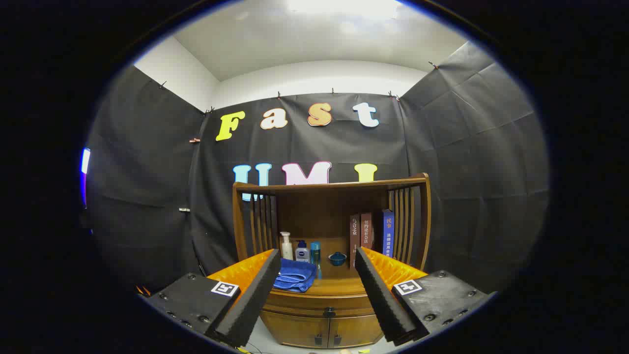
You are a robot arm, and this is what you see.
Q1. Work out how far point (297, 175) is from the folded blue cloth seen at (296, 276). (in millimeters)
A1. I get 789 mm.

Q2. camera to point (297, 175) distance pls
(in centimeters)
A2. 110.3 cm from the camera.

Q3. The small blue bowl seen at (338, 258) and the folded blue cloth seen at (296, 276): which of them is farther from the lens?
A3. The small blue bowl sits farther back.

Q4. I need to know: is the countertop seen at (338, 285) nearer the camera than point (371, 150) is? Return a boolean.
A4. true

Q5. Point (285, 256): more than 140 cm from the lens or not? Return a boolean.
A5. false

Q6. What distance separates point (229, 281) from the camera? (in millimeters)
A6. 73 mm, roughly.

